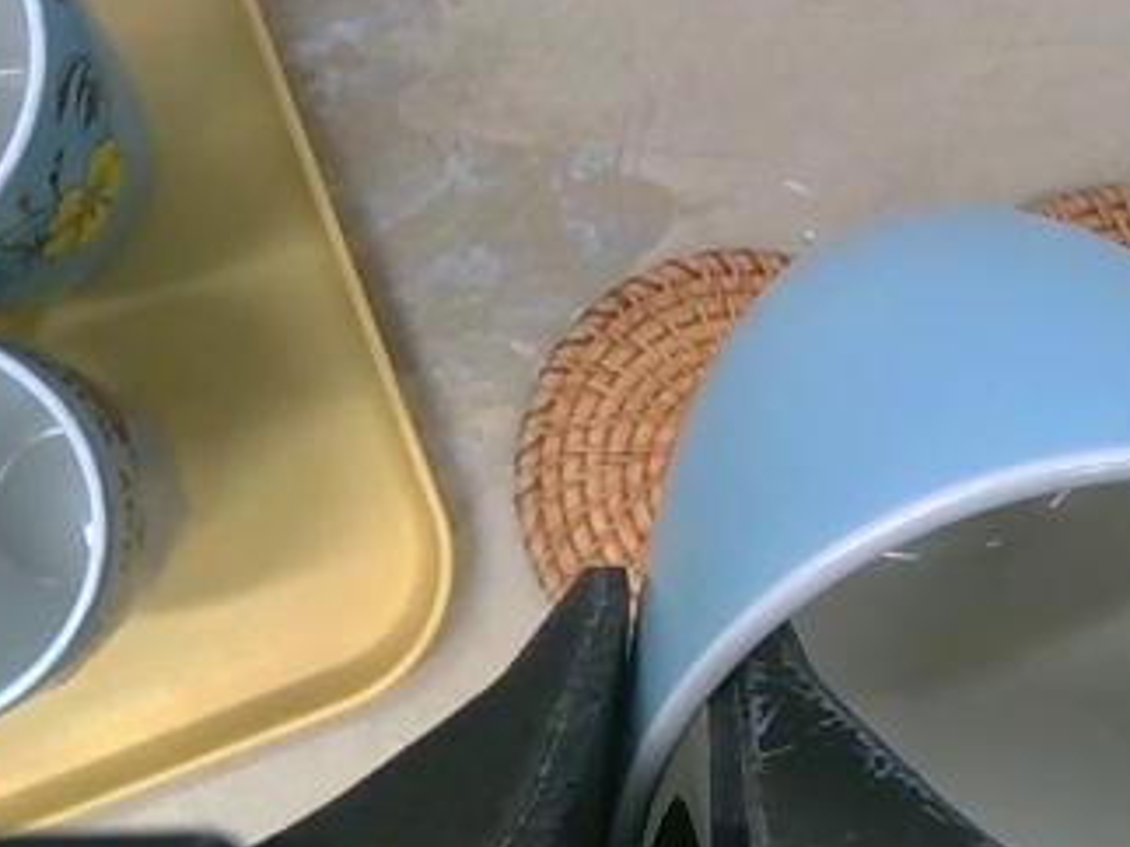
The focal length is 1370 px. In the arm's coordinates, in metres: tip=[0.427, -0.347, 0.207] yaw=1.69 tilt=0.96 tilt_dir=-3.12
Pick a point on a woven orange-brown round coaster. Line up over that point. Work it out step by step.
Woven orange-brown round coaster: at (613, 390)
Going straight down, the gripper lands at: (604, 557)
Error right in the picture: about 0.002 m
Error up in the picture: about 0.039 m
Picture right, in the arm's axes = (cos(yaw), sin(yaw)) = (cos(1.69), sin(1.69)) = (-0.119, 0.993)
Picture up, in the arm's axes = (-sin(yaw), cos(yaw)) = (-0.993, -0.119)
Move = error right * picture right + error up * picture up = 0.002 * (-0.119, 0.993) + 0.039 * (-0.993, -0.119) = (-0.039, -0.003) m
Target = tip + move = (0.427, -0.347) + (-0.039, -0.003) = (0.388, -0.350) m
Length of the move = sqrt((-0.039)^2 + (-0.003)^2) = 0.039 m
Lined up before moving (within 0.02 m)? 0.039 >= 0.02, so no
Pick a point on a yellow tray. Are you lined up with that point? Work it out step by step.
Yellow tray: at (302, 596)
Going straight down, the gripper lands at: (604, 557)
Error right in the picture: about -0.069 m
Error up in the picture: about -0.009 m
Picture right, in the arm's axes = (cos(yaw), sin(yaw)) = (cos(1.69), sin(1.69)) = (-0.119, 0.993)
Picture up, in the arm's axes = (-sin(yaw), cos(yaw)) = (-0.993, -0.119)
Move = error right * picture right + error up * picture up = -0.069 * (-0.119, 0.993) + (-0.009) * (-0.993, -0.119) = (0.017, -0.067) m
Target = tip + move = (0.427, -0.347) + (0.017, -0.067) = (0.444, -0.414) m
Length of the move = sqrt(0.017^2 + (-0.067)^2) = 0.069 m
Lined up (within 0.02 m)? 0.069 >= 0.02, so no
